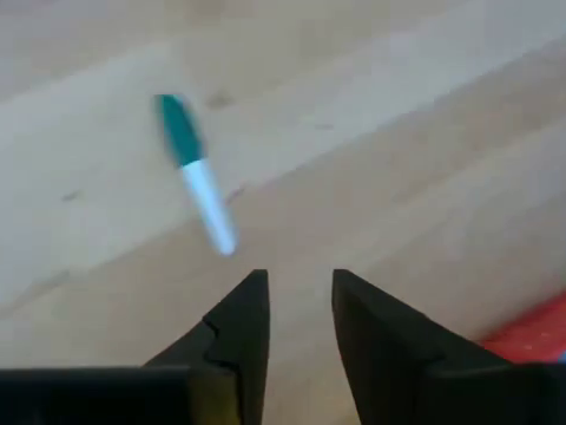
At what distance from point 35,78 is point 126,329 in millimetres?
143

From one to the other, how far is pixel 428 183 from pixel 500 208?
0.06 meters

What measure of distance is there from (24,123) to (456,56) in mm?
266

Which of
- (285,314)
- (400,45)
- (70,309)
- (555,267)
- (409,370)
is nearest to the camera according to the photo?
(409,370)

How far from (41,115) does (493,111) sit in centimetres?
27.9

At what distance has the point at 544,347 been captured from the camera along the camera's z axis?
0.21 meters

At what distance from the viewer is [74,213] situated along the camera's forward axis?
197 millimetres

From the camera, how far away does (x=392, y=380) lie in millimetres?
68

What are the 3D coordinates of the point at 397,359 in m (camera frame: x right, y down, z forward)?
(0.019, 0.025, 0.065)

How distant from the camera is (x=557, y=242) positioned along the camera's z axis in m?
0.28

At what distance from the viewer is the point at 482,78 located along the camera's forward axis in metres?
0.26

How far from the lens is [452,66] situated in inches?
10.15

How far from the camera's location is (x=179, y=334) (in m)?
0.21

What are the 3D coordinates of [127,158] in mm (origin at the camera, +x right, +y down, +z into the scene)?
(-85, -29, 205)

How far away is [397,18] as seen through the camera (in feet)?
0.82

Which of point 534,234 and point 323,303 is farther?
point 534,234

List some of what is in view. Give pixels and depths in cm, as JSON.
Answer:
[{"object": "teal cap", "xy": [181, 128], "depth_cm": 21.1}]

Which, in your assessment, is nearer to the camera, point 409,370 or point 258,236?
point 409,370
